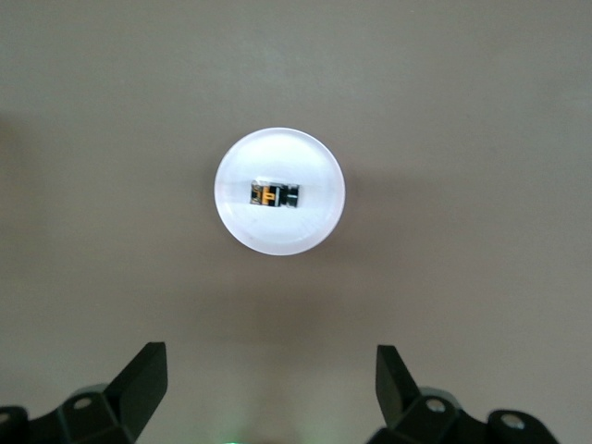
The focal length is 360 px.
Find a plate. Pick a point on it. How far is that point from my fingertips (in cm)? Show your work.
Where the fingertips would meet: at (274, 353), depth ≈ 16.4 cm
Plate: at (277, 240), depth ≈ 53.6 cm
Ahead = object depth − fingertip depth = 53.6 − 16.4 = 37.2 cm
Right of the fingertips ≈ -2.1 cm
Down from the fingertips ≈ -3.5 cm
Total distance = √(ahead² + right² + down²) = √(37.2² + (-2.1)² + (-3.5)²) = 37.4 cm
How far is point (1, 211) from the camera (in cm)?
53.0
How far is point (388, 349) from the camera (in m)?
0.140
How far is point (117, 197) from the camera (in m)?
0.527
